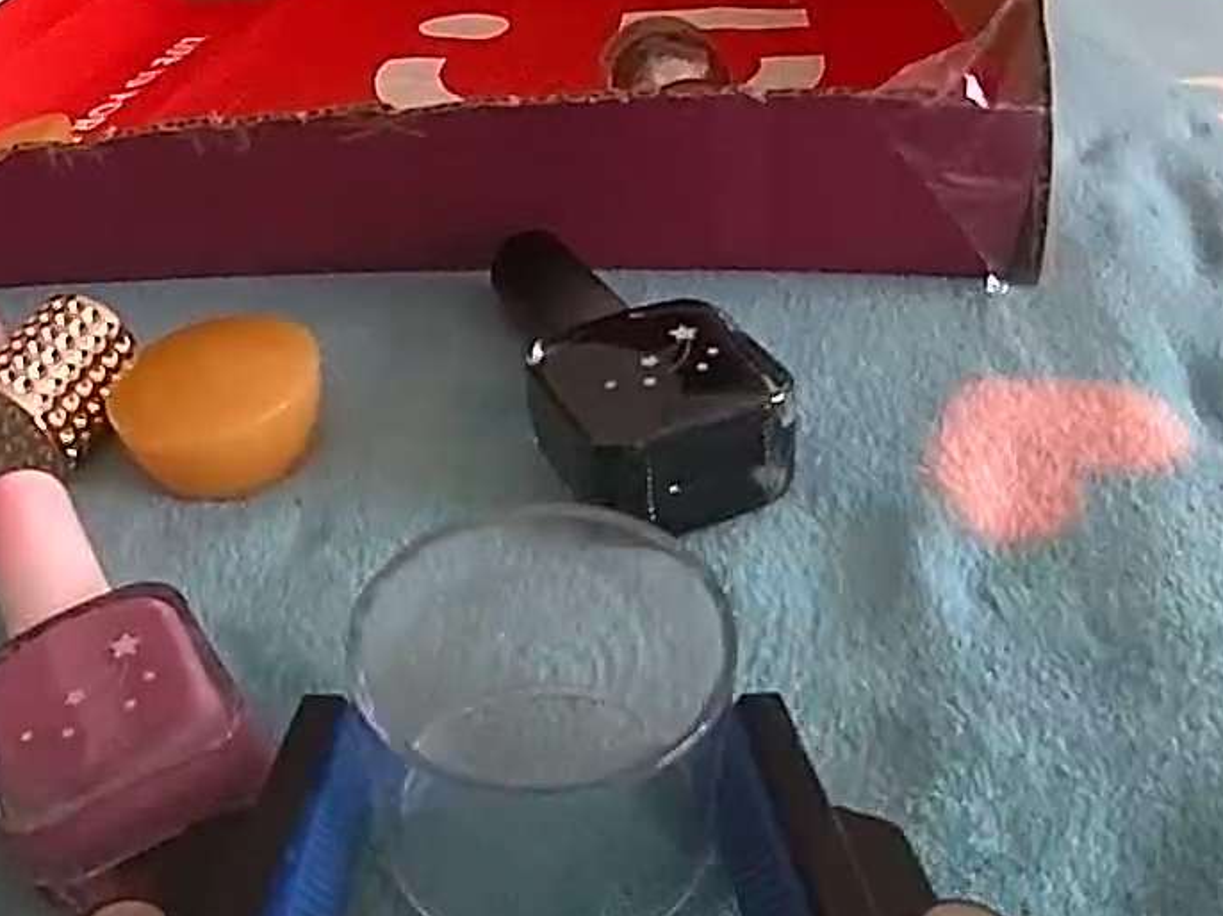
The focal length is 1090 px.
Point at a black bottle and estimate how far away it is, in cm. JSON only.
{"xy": [667, 421], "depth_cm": 15.2}
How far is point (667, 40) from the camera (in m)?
0.254
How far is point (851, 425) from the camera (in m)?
0.175
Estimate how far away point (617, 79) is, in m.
0.250
